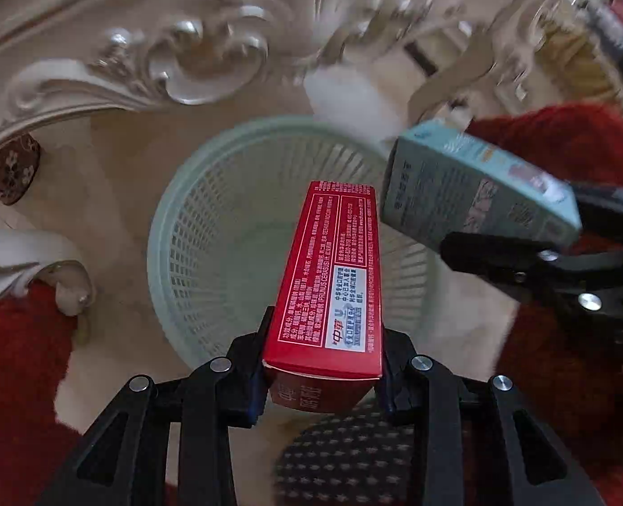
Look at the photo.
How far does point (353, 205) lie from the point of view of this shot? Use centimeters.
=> 12.1 centimeters.
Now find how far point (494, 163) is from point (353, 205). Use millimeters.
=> 65 millimeters.
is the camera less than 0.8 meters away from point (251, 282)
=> Yes.
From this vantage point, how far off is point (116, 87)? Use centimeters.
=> 10.7 centimeters.
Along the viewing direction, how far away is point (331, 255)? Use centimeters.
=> 9.9 centimeters.
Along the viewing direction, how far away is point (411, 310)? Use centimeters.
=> 23.7 centimeters.
